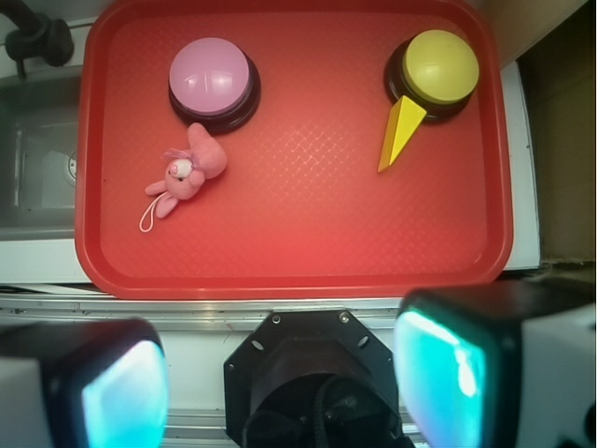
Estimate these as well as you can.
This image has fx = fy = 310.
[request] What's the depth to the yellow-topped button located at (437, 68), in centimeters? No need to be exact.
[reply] 27
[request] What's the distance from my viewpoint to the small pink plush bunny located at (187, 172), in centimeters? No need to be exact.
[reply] 28
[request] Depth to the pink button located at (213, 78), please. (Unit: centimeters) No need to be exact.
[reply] 27
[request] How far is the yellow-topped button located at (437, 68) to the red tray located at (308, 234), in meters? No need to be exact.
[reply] 0.19
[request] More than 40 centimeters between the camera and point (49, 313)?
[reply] No
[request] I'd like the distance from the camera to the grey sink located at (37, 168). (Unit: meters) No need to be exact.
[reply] 0.30
